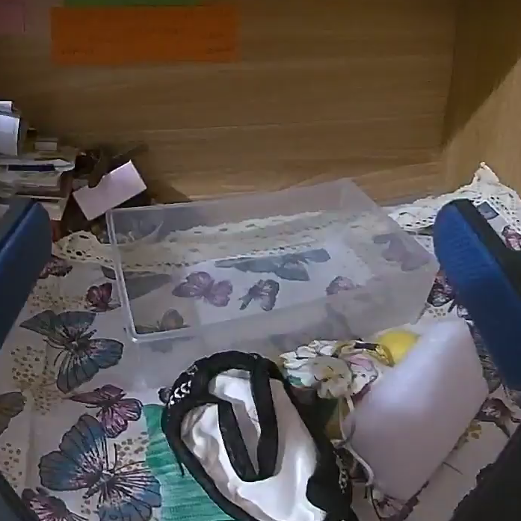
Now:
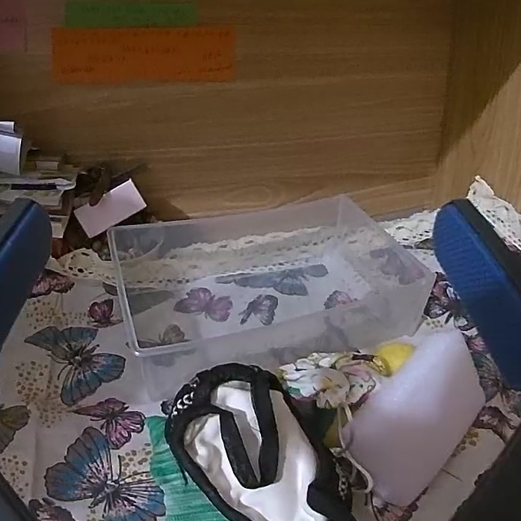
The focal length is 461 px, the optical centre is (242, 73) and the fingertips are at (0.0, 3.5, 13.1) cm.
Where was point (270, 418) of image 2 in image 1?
[270, 408]
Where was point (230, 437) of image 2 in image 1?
[228, 427]
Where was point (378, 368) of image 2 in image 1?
[381, 357]
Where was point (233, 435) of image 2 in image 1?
[231, 426]
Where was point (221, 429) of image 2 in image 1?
[219, 419]
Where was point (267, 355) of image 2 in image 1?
[267, 342]
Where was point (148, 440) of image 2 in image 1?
[144, 429]
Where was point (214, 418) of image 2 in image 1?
[212, 408]
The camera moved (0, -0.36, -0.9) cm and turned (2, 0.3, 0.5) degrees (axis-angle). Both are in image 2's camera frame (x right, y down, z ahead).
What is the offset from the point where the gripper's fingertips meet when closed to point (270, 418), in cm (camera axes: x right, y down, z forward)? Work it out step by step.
In image 1: (270, 408)
Lens distortion: too large to triangulate
Depth by eye ≈ 20.5 cm
Right of the camera ≈ 1.6 cm
Down from the camera ≈ 19.3 cm
Offset = (right, down, depth) - fingertips = (1.6, 19.3, 20.5) - (0.0, 3.5, 13.1) = (1.6, 15.8, 7.4) cm
Would the fingertips close on that exact spot? no
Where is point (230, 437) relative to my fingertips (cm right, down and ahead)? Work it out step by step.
In image 1: (228, 427)
Lens distortion: too large to triangulate
Depth by eye ≈ 19.1 cm
Right of the camera ≈ -0.7 cm
Down from the camera ≈ 19.6 cm
Offset = (right, down, depth) - fingertips = (-0.7, 19.6, 19.1) - (0.0, 3.5, 13.1) = (-0.7, 16.1, 6.0) cm
Would the fingertips close on that exact spot? no
